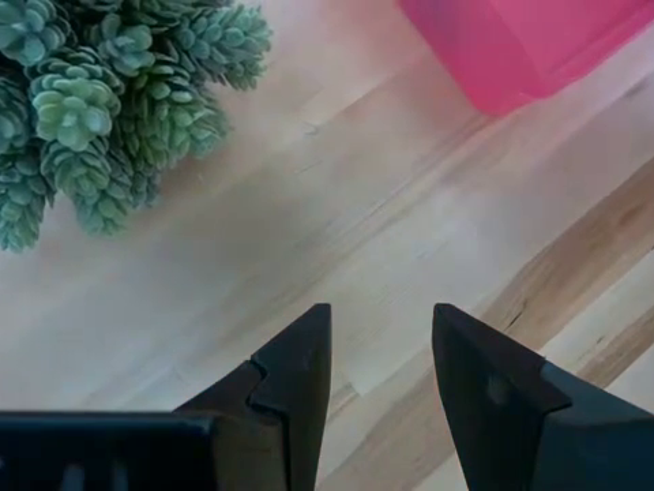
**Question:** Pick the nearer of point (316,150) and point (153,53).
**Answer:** point (153,53)

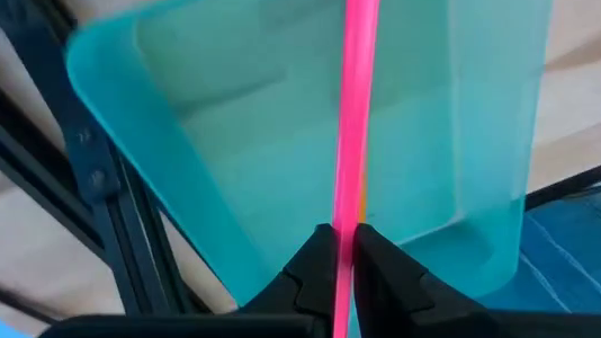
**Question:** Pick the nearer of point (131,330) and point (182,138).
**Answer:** point (131,330)

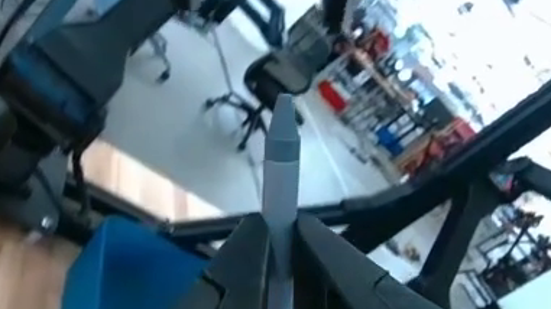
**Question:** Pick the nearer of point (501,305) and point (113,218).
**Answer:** point (113,218)

